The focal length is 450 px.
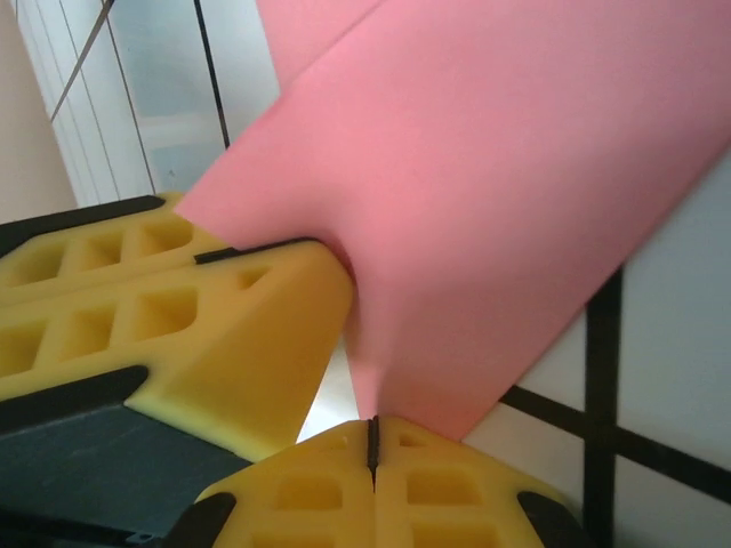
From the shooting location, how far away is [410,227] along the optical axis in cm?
6.7

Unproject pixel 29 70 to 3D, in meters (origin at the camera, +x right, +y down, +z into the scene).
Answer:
(-0.375, -0.233, 0.499)

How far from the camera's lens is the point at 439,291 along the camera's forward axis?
6.8 centimetres

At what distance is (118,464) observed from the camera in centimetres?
6.6

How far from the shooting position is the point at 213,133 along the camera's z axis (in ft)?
0.412

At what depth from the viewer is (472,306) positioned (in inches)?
2.55

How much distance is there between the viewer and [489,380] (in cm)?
6.7

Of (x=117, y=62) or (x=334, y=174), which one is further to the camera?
(x=117, y=62)

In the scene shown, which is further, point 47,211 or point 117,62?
point 47,211

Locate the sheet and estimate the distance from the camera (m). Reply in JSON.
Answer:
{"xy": [491, 194], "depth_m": 0.057}

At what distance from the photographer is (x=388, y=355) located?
0.273ft

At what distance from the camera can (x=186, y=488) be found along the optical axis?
77 millimetres

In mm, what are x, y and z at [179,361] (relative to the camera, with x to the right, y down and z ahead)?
(-26, 11, 62)

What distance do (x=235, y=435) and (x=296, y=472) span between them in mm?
11

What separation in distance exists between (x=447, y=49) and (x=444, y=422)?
2.29 inches

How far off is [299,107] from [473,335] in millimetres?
42

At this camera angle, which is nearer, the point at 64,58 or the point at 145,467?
the point at 145,467

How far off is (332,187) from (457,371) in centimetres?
3.5
